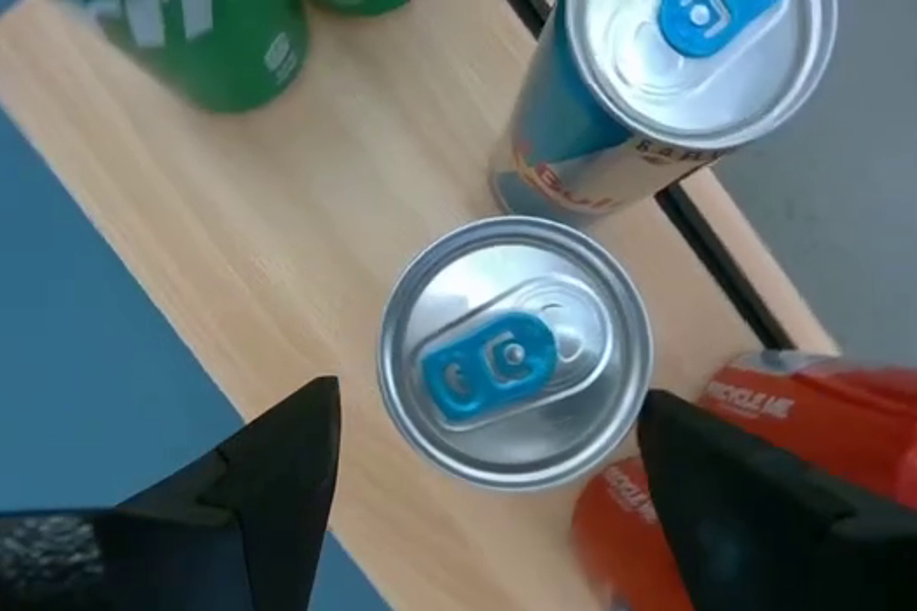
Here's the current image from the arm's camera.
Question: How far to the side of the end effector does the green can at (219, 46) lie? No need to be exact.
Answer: left by 0.08m

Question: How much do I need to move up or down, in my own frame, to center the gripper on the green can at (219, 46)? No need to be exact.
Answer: up by 0.07m

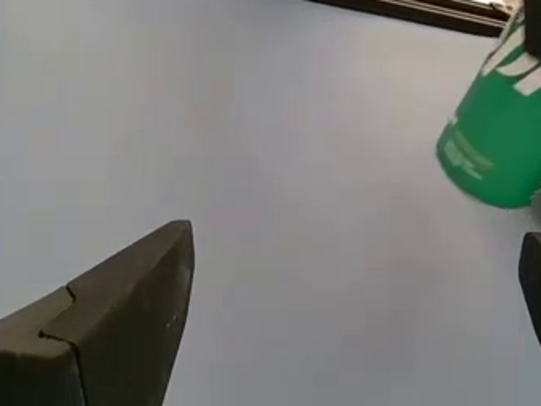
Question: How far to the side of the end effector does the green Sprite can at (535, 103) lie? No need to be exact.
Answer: right by 0.09m

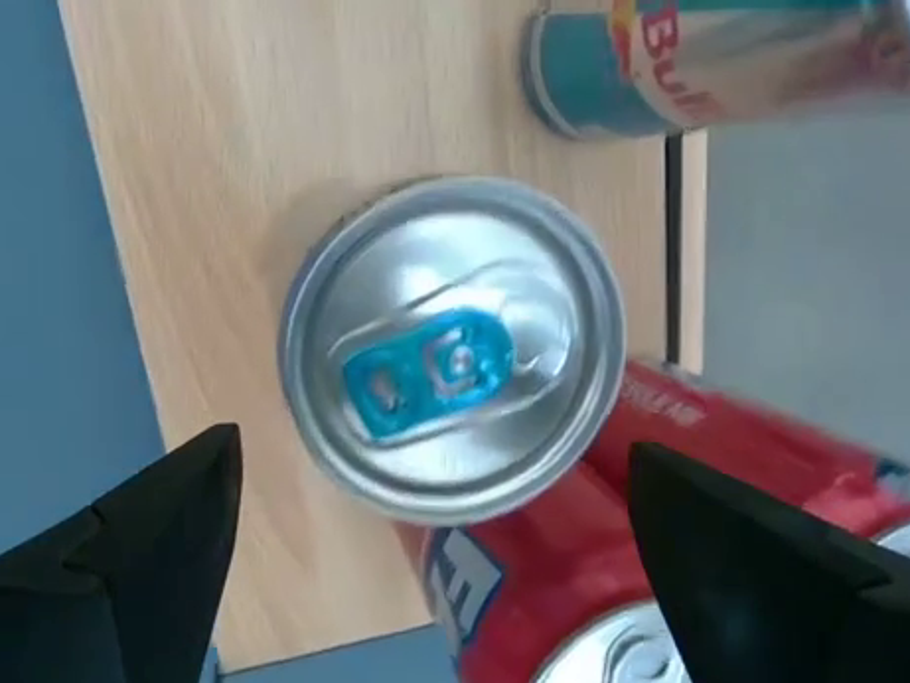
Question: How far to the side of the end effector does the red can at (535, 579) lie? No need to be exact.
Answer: right by 0.02m

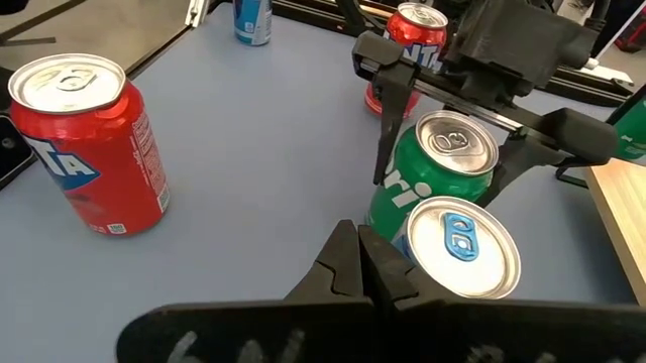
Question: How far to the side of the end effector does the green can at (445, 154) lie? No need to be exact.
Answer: right by 0.06m

